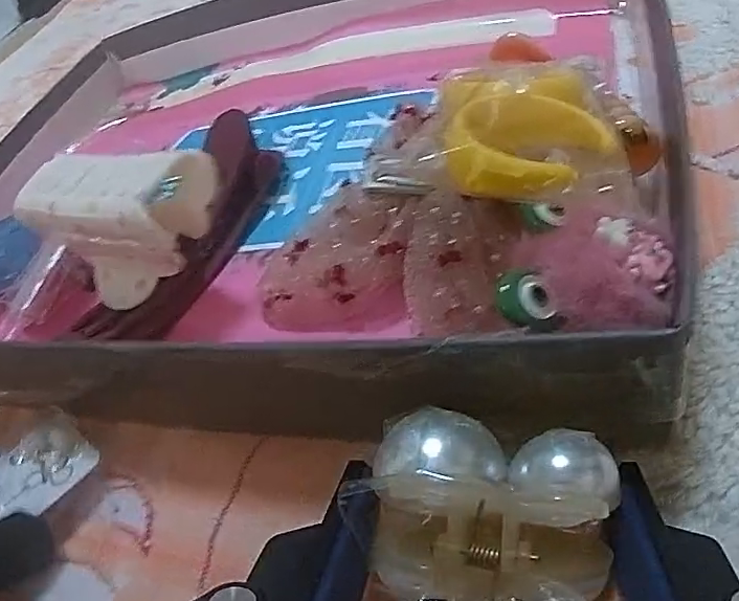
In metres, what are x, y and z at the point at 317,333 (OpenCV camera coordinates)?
(-0.014, 0.009, 0.173)

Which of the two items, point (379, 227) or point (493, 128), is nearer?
point (493, 128)

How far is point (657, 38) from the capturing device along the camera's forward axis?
6.85 inches

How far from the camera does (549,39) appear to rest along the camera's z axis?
247mm

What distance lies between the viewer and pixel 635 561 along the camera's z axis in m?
0.086

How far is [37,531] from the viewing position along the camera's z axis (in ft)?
0.463

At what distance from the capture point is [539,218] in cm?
12.8

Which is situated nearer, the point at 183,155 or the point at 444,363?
the point at 444,363

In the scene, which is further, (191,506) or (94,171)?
(94,171)

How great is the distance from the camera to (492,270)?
5.28 inches

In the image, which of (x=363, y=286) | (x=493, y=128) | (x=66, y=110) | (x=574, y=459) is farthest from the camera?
(x=66, y=110)

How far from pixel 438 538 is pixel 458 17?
0.811ft

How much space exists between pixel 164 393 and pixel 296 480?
38 mm

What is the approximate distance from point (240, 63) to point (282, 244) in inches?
6.68

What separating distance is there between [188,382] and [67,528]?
0.203 ft

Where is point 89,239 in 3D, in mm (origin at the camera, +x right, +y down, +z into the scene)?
(-84, -18, 178)

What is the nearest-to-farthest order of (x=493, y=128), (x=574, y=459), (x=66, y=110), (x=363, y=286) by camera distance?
1. (x=574, y=459)
2. (x=493, y=128)
3. (x=363, y=286)
4. (x=66, y=110)

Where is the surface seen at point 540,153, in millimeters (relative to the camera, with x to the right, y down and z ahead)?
(37, -32, 135)

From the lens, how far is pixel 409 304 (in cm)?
15.1

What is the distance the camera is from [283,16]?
1.017 ft

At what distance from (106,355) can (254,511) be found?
50mm

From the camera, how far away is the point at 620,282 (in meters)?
0.112

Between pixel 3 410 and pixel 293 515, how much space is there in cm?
13.0
